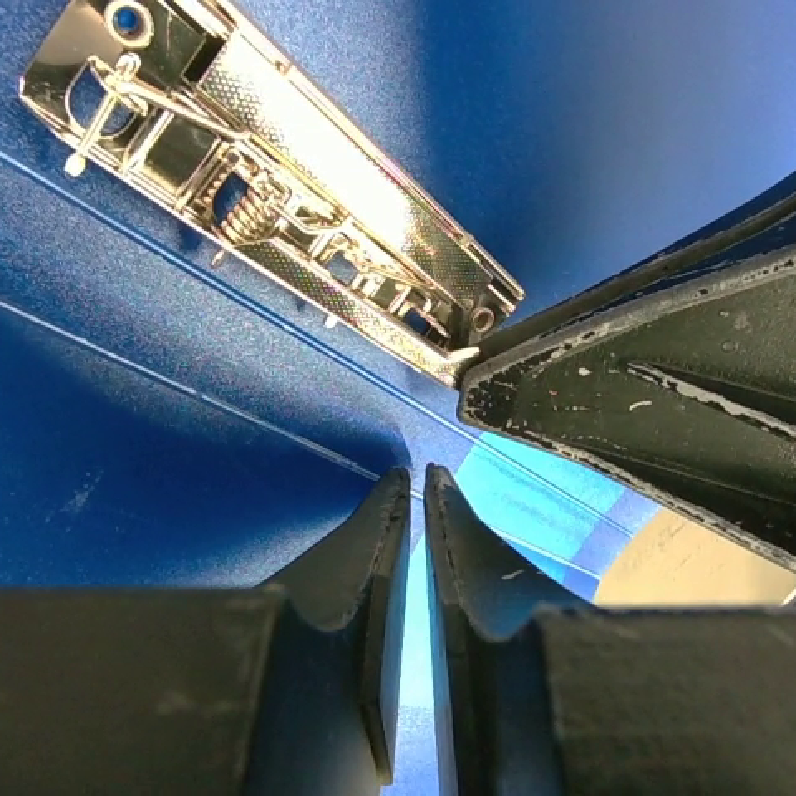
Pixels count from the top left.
To center on the mechanism near (x=206, y=120), the arm must translate left.
For the fingertips to be even with the mechanism near (x=206, y=120), the arm must advance 0.009 m.
